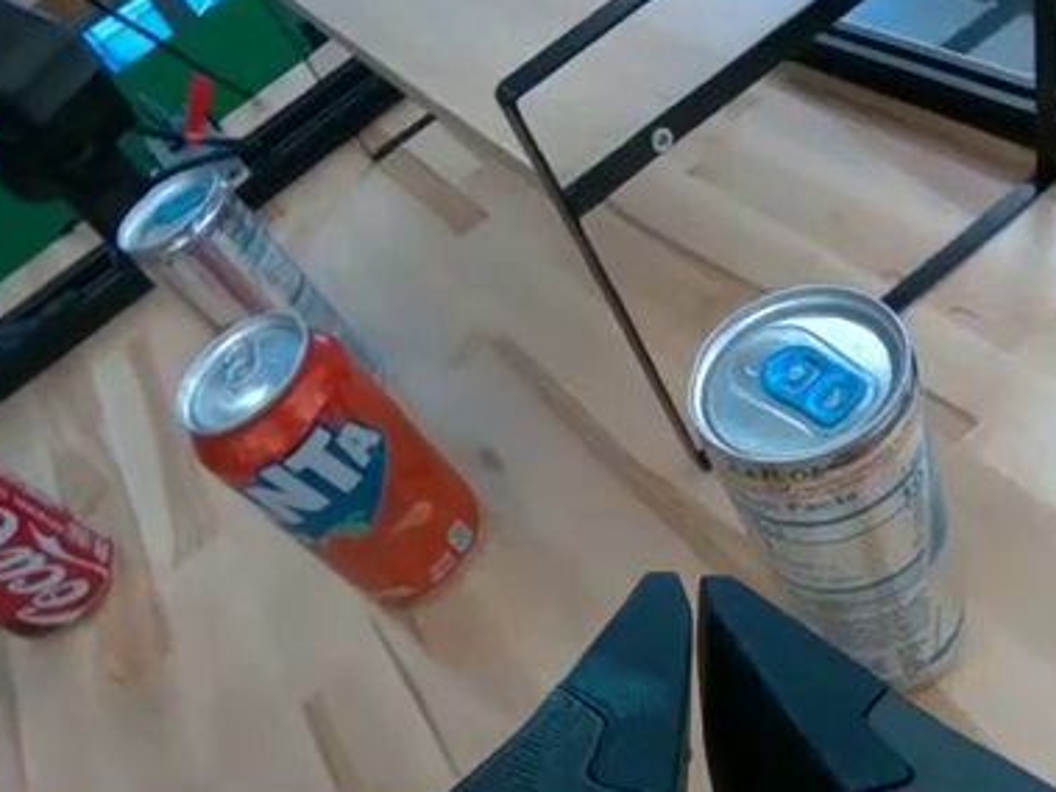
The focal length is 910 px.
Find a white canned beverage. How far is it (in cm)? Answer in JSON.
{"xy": [803, 389], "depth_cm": 20.2}
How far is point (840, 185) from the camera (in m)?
0.44
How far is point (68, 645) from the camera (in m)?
0.46
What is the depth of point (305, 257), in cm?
60.1
